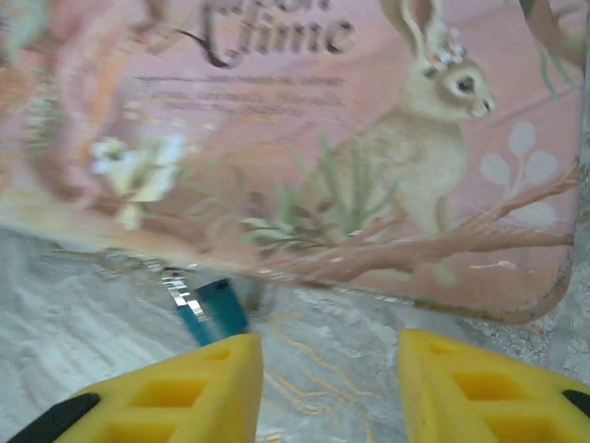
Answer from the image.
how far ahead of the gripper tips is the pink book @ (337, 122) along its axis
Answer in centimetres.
4.0 centimetres.

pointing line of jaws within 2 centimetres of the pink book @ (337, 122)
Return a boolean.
False

